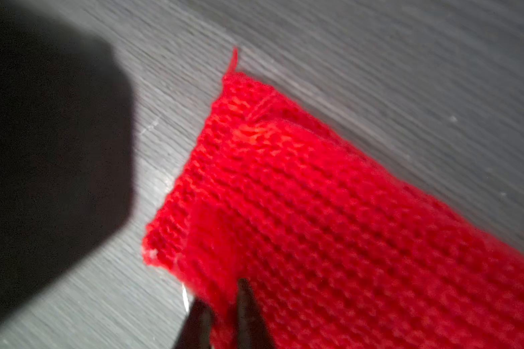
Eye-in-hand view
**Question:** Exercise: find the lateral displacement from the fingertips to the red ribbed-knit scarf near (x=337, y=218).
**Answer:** right: 3.6 cm

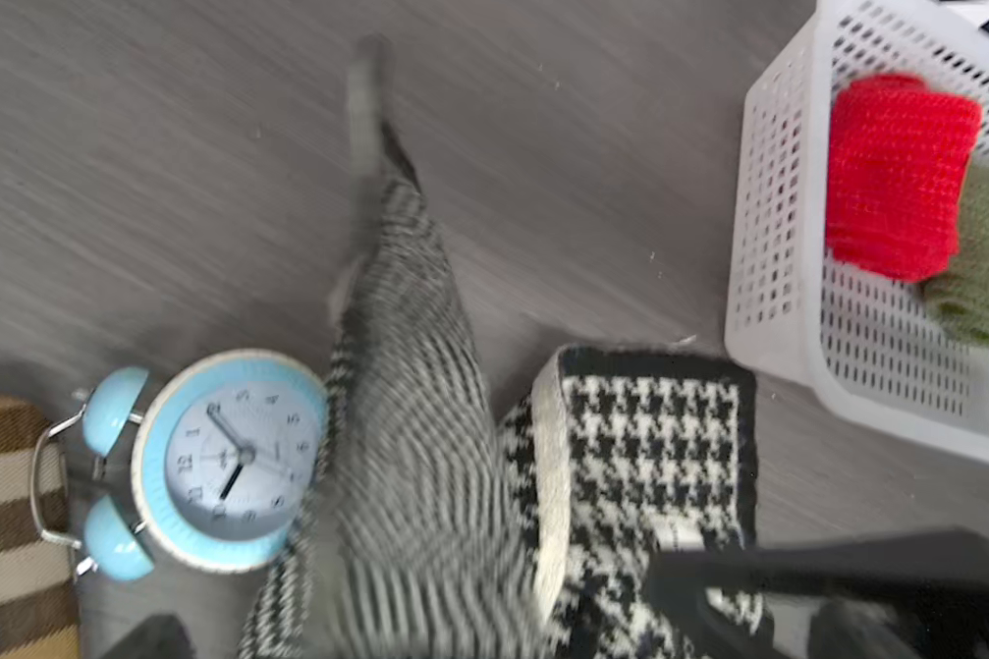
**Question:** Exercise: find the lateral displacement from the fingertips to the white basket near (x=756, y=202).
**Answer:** right: 17.9 cm

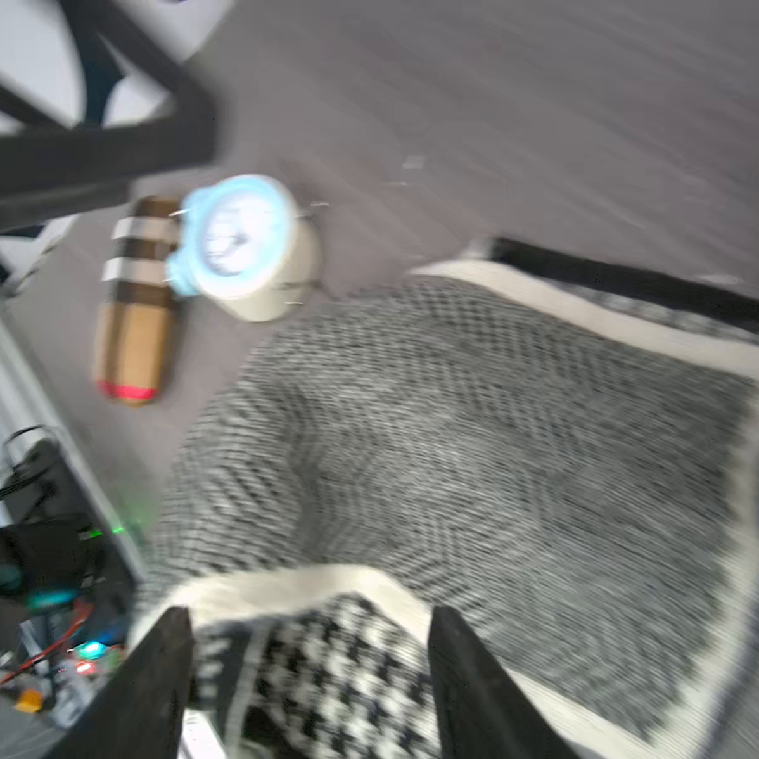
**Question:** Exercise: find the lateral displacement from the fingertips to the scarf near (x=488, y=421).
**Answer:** right: 9.3 cm

